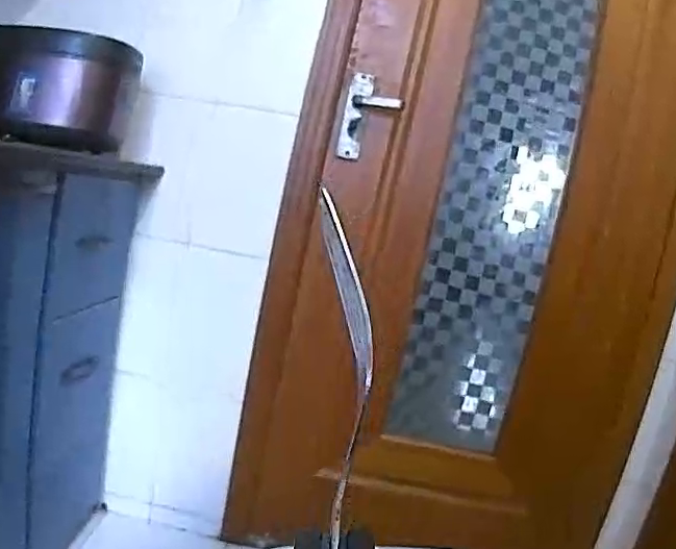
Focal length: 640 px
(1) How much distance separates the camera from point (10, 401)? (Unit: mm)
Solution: About 848 mm.
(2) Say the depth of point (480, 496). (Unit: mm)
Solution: The depth is 1350 mm.
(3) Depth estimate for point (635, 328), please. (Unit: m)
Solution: About 1.302 m from the camera.
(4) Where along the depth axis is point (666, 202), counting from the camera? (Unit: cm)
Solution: 127.4 cm.
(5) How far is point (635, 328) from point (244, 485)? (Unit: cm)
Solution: approx 93.6 cm
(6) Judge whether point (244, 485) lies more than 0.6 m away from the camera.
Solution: Yes
